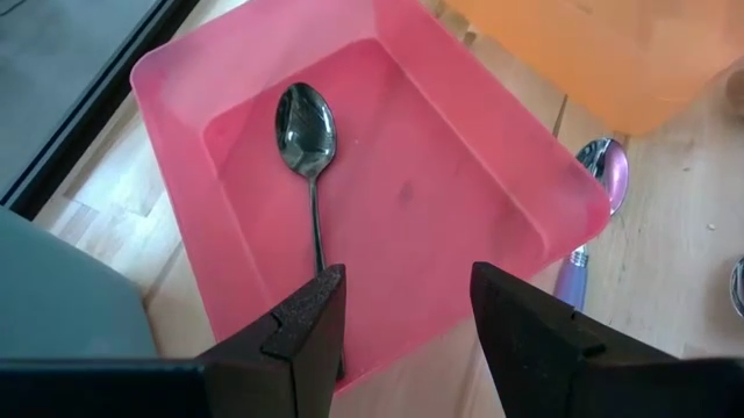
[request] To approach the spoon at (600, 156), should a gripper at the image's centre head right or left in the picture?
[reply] Right.
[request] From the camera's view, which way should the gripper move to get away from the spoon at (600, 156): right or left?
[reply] Left.
